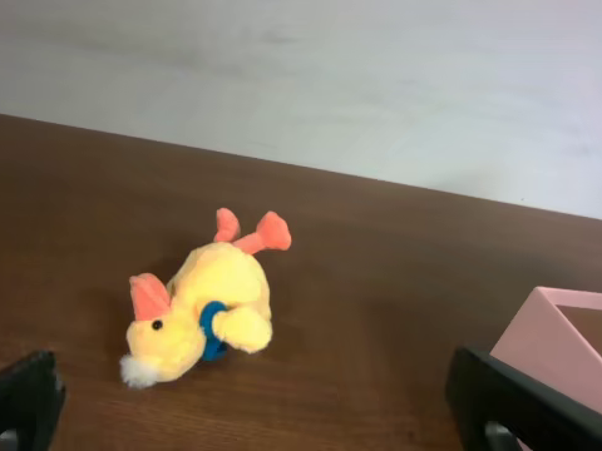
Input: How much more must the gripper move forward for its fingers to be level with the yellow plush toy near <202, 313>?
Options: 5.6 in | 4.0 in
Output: 5.6 in
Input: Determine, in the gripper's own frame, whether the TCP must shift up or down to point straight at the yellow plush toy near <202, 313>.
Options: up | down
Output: down
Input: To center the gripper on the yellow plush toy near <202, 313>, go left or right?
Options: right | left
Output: left
